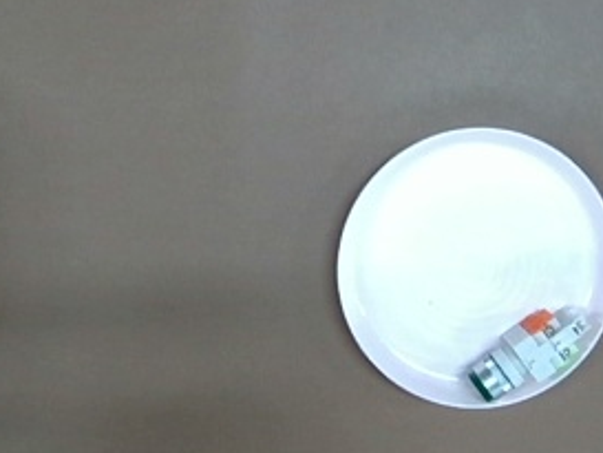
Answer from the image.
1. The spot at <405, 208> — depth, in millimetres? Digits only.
574
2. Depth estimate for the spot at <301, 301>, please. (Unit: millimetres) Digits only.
583
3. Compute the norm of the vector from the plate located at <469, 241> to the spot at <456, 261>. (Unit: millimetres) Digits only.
16
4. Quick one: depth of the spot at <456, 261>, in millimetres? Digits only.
577
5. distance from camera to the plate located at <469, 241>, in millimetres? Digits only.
576
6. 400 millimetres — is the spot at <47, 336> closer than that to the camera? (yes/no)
No.
